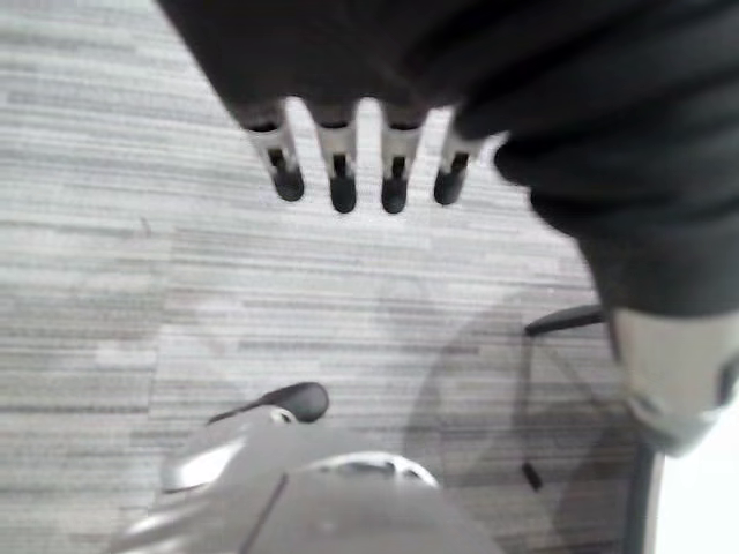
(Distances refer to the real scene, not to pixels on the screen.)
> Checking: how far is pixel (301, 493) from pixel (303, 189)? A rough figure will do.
Roughly 5 inches
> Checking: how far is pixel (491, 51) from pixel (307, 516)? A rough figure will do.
Roughly 4 inches
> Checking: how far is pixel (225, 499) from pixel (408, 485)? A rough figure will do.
Roughly 2 inches
